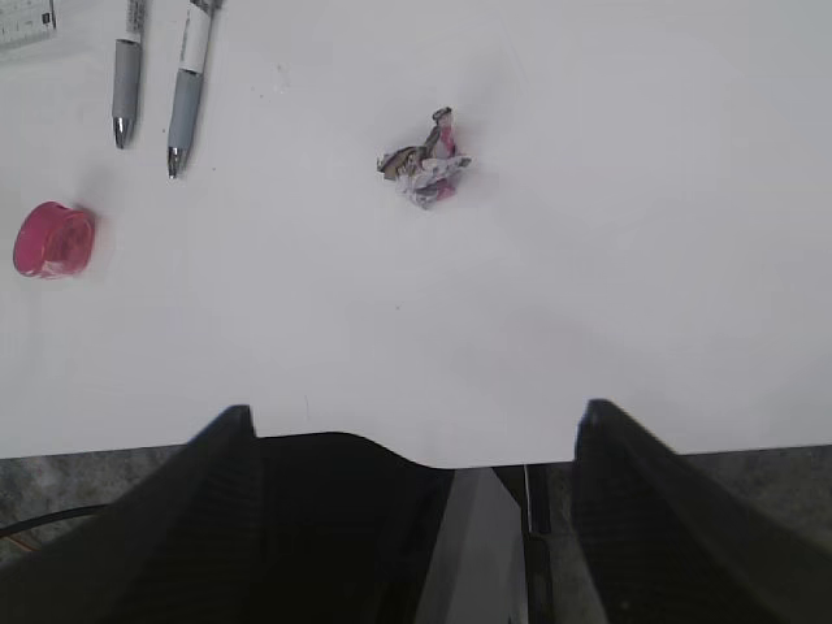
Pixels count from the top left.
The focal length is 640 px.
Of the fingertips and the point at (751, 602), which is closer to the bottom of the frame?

the point at (751, 602)

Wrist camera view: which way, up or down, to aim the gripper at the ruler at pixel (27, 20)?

up

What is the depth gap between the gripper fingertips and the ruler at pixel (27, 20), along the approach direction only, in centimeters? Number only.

27.8

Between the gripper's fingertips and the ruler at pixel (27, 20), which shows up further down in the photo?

the gripper's fingertips

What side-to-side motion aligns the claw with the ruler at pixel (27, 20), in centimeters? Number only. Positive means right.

-20.1

